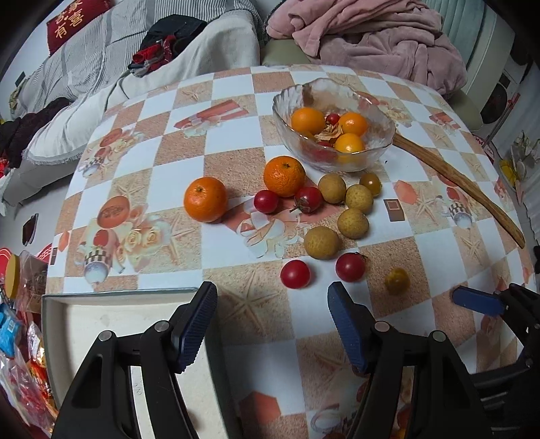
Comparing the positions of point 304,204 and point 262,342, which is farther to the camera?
point 304,204

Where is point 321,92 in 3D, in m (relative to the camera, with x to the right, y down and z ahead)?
(0.060, -0.170, 0.209)

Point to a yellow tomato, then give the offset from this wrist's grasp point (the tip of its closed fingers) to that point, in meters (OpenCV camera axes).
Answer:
(397,280), offset (0.098, 0.004, 0.007)

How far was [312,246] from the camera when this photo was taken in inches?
5.89

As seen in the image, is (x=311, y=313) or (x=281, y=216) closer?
(x=311, y=313)

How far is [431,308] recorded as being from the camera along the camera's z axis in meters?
0.141

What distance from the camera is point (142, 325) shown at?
0.452 ft

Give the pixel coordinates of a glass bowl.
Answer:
[378, 154]

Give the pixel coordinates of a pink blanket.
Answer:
(371,37)

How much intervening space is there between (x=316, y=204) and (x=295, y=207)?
0.019 metres

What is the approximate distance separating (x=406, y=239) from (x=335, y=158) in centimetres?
10.2

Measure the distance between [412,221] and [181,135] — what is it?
289 mm

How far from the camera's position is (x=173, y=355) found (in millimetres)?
63

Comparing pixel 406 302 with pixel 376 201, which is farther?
pixel 376 201

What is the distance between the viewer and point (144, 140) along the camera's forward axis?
234 millimetres

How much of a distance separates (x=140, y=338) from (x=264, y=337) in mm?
95

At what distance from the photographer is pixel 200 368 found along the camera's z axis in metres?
0.126

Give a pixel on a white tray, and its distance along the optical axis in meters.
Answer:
[101, 314], 0.138 meters

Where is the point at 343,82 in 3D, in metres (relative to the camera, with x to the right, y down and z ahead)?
(0.125, -0.258, 0.279)

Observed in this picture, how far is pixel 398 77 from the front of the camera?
1.010 feet

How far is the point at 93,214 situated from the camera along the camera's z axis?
7.38 inches
